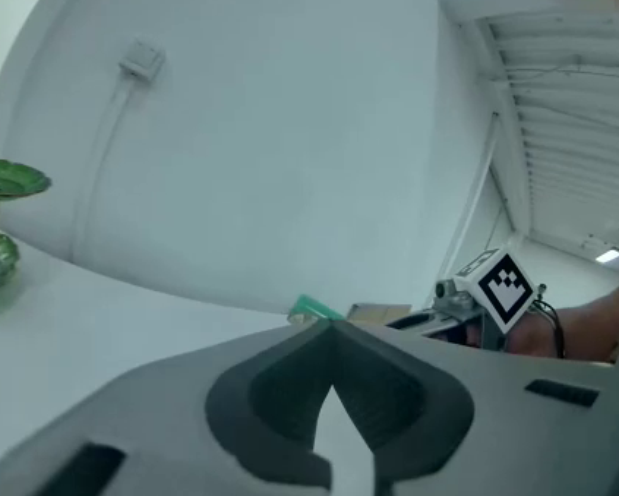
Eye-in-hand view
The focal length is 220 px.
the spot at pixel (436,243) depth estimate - 136.2 cm
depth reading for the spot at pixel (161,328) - 40.8 cm
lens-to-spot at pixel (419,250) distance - 125.3 cm
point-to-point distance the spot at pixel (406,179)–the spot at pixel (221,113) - 83.0 cm
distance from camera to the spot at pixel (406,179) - 94.7 cm
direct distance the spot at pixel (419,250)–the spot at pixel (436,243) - 22.8 cm
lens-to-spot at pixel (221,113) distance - 49.3 cm
